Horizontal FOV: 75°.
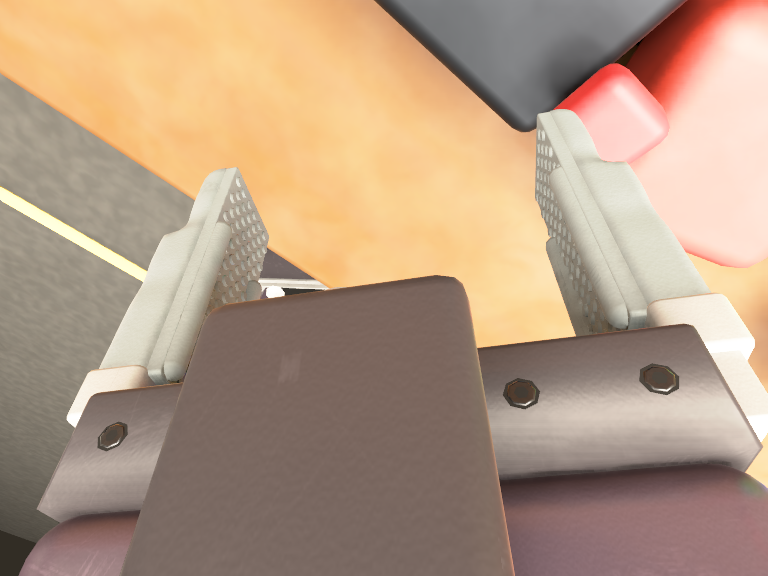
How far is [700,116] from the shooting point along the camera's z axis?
0.173m

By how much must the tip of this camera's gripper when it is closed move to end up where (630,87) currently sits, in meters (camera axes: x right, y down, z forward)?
(0.072, -0.027, -0.003)

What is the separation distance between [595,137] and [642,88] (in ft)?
0.061

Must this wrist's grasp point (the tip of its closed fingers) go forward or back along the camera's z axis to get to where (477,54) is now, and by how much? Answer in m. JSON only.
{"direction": "forward", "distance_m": 0.022}

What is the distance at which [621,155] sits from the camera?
0.540 feet

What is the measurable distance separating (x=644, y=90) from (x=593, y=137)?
0.019 m

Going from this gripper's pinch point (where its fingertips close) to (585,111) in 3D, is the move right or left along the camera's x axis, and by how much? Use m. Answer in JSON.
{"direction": "right", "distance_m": 0.061}

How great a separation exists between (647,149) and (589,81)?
0.095ft

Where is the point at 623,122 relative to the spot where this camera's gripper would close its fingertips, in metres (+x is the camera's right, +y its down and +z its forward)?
(0.073, -0.019, 0.002)

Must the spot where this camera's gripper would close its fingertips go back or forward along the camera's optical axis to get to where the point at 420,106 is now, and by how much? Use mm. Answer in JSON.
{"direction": "forward", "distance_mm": 91}

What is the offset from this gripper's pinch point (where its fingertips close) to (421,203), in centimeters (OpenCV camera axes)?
(1.9, -1.5, 13.1)

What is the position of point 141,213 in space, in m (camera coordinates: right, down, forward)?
(-0.686, -0.211, 1.424)

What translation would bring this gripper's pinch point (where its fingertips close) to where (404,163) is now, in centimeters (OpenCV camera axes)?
(0.9, -3.4, 11.4)

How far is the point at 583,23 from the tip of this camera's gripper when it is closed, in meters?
0.083

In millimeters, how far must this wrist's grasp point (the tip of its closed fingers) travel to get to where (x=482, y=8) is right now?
67

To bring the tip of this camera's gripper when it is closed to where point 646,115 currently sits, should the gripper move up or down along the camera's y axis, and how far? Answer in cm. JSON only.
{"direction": "up", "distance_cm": 2.0}

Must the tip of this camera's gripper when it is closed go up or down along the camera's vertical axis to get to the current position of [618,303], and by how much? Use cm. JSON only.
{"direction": "down", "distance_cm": 3.6}

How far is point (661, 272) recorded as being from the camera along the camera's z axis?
0.296 ft

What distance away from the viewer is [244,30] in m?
0.235

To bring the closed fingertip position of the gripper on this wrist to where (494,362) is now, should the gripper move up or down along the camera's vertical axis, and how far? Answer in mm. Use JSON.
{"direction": "down", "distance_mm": 44}
